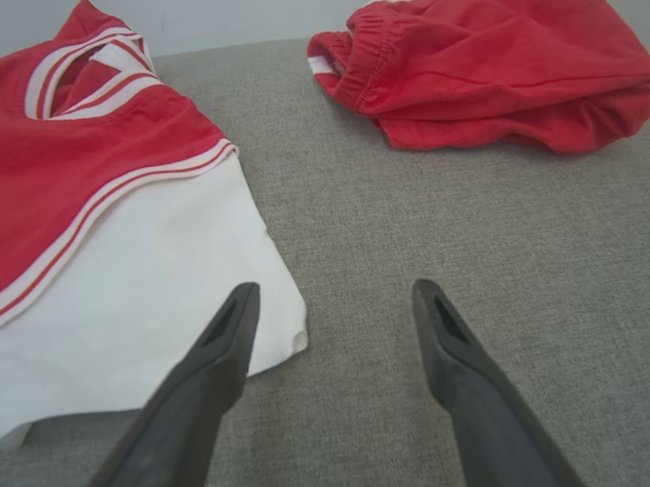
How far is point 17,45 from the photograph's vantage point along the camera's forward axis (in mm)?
515

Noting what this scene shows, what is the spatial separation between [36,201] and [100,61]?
0.294 ft

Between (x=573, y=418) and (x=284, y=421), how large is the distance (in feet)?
0.308

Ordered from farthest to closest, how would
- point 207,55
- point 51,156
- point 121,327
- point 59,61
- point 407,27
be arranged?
1. point 207,55
2. point 59,61
3. point 51,156
4. point 407,27
5. point 121,327

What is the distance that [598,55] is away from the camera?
17.5cm

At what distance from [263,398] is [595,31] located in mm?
226

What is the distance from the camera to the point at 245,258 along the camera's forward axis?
6.52 inches

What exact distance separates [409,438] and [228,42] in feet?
1.833

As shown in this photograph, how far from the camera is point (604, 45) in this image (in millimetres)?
177

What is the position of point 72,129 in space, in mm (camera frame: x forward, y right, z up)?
(218, -138, 62)

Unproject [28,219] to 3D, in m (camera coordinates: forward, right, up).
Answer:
(0.183, -0.137, 0.011)

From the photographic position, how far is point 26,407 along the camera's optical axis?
0.128 m

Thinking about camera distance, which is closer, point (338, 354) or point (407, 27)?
point (338, 354)

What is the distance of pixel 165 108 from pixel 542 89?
19.4 cm

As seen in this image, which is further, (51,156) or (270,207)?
(51,156)

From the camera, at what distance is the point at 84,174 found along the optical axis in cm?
19.9

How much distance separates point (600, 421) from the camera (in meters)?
0.116

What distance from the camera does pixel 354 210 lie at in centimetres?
18.1

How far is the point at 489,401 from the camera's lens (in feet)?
0.230

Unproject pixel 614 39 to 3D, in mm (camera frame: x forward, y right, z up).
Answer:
(175, 138, 98)

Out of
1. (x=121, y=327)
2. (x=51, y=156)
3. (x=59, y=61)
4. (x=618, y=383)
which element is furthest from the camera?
(x=59, y=61)

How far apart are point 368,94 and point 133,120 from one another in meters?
0.132

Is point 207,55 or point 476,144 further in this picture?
point 207,55
